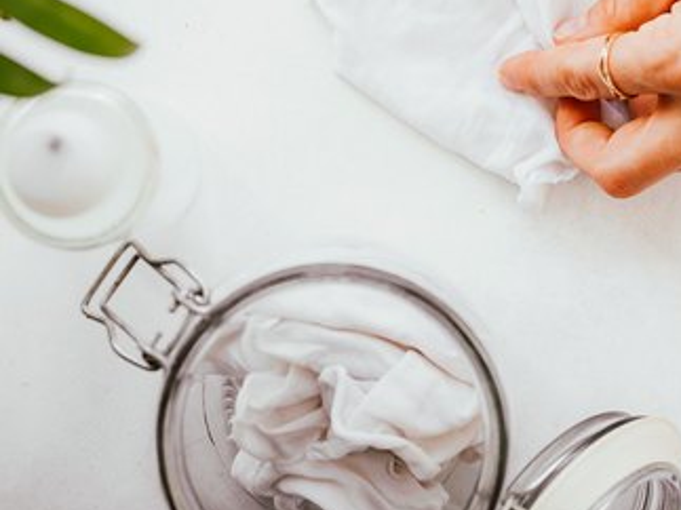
In this image, the depth of the cloth inside jar located at <351, 407> is roughly 25.5 inches.
